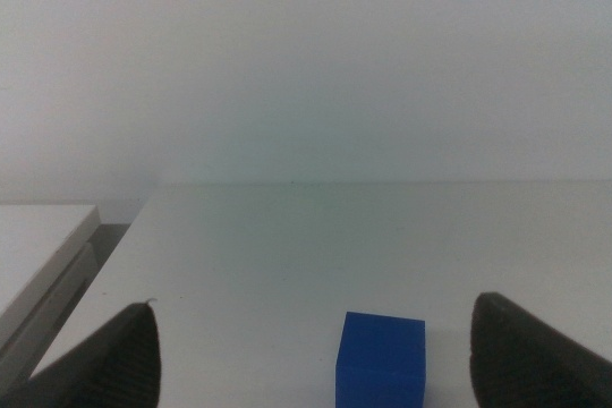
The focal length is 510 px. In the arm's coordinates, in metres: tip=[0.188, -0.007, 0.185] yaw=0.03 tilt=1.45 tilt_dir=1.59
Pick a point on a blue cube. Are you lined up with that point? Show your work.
Blue cube: pixel (382, 357)
Where the gripper would land if lowered straight down: below the picture
Gap right in the picture ≈ 0.047 m
Gap up in the picture ≈ 0.129 m
Picture right, in the arm's axes = (cos(yaw), sin(yaw)) = (cos(0.03), sin(0.03)) = (1.000, 0.030)
Picture up, in the arm's axes = (-sin(yaw), cos(yaw)) = (-0.030, 1.000)
Move = gap right × picture right + gap up × picture up = 0.047 × (1.000, 0.030) + 0.129 × (-0.030, 1.000) = (0.043, 0.130) m
Goal = tip + move = (0.188, -0.007) + (0.043, 0.130) = (0.231, 0.123) m
Length of the move = √(0.043² + 0.130²) = 0.137 m
Lined up (within 0.02 m)? 0.137 ≥ 0.02, so no
